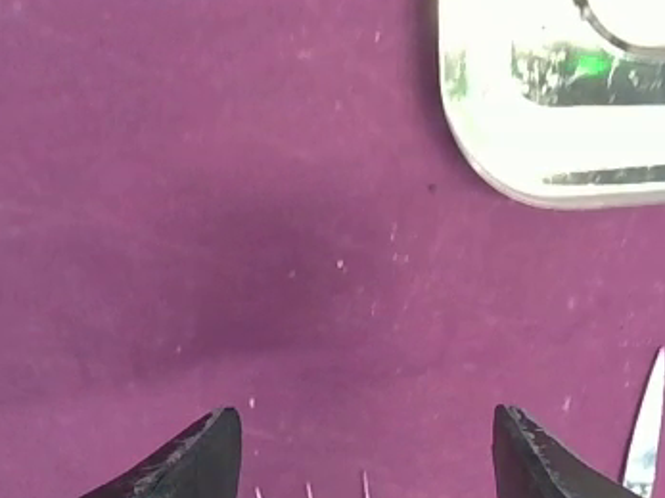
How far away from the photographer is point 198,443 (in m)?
0.120

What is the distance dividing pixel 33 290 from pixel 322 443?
0.267 ft

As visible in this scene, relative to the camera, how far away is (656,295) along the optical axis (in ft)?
0.674

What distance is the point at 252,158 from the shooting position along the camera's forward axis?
18.0 cm

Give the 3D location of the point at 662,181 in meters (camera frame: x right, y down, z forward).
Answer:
(0.089, -0.018, 0.194)

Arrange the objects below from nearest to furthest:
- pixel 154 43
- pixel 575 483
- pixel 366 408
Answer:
pixel 575 483 < pixel 154 43 < pixel 366 408

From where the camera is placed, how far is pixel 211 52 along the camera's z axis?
17.3cm

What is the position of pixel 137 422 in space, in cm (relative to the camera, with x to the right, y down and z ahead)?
(-4.9, 4.4, 19.1)

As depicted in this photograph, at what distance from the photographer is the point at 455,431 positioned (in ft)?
0.675

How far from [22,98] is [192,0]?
0.139 feet

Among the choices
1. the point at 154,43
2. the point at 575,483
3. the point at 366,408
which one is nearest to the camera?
the point at 575,483

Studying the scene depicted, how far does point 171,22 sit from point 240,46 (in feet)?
0.051

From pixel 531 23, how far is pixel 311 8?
2.10 inches

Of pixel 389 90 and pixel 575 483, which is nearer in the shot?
pixel 575 483

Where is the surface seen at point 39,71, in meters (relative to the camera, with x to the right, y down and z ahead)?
(-0.062, -0.038, 0.169)

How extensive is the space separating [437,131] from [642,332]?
86 millimetres

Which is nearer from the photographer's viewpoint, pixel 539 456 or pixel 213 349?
pixel 539 456

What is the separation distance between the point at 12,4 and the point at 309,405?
114mm

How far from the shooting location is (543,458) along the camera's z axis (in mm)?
106

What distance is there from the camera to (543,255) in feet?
0.649

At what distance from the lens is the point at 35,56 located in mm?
168

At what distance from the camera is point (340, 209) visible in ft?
0.611
